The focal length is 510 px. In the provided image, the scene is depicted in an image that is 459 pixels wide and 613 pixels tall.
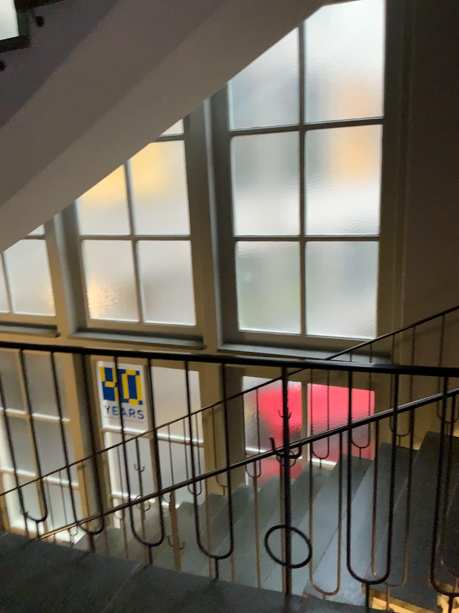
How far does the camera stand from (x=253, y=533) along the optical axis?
244cm

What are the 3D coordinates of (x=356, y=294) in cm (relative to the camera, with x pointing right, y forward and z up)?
(106, 422, 4)

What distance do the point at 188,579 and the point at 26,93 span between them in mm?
2398

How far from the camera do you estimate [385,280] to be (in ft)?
13.3

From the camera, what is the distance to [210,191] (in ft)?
14.1

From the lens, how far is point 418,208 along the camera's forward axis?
3.62 metres

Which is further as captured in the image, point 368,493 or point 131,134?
point 131,134

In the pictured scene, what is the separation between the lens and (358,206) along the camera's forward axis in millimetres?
4031

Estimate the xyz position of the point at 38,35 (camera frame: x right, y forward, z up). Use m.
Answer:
(-0.92, 2.46, 1.28)

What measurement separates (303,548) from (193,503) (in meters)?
0.90

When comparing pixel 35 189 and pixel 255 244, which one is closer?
pixel 35 189

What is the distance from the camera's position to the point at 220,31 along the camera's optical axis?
2.64m

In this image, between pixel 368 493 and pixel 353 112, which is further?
pixel 353 112

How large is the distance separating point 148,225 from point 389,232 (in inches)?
86.1

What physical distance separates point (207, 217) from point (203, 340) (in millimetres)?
1117

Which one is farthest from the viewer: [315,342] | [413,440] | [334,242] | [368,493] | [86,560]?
[315,342]

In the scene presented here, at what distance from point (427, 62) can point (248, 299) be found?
2.29 meters

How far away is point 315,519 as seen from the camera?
3.15 meters

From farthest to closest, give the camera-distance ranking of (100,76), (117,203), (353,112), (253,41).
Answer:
(117,203), (353,112), (253,41), (100,76)

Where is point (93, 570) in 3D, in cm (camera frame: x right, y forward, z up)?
(-54, 204, -108)

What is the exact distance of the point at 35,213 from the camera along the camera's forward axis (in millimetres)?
3740

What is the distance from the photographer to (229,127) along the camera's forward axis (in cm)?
426

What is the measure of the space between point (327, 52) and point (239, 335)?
2.44 m
